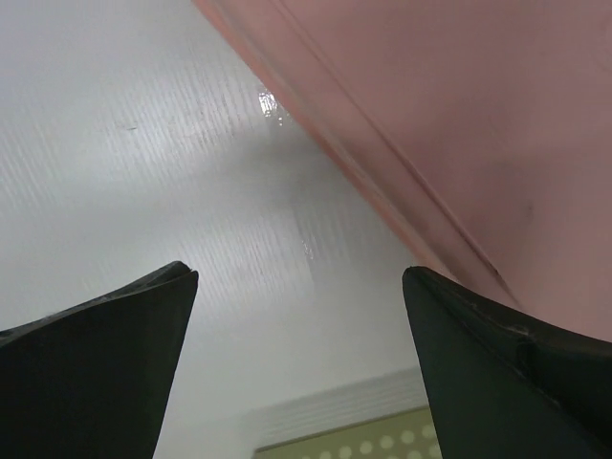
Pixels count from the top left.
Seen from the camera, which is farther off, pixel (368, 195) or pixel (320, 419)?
Pixel (320, 419).
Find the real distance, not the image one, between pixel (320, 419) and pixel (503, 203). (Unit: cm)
20.0 cm.
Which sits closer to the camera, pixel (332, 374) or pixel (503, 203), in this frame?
Pixel (503, 203).
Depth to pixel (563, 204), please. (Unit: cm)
22.1 cm.
